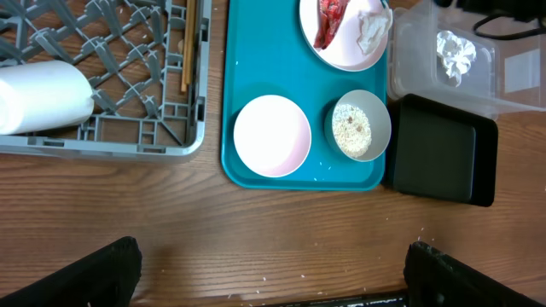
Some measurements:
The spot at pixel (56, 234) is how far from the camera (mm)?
350 millimetres.
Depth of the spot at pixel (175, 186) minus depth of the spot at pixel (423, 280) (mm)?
318 millimetres.
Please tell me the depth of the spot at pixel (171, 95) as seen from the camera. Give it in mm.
399 millimetres.
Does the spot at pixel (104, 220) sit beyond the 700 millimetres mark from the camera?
No.
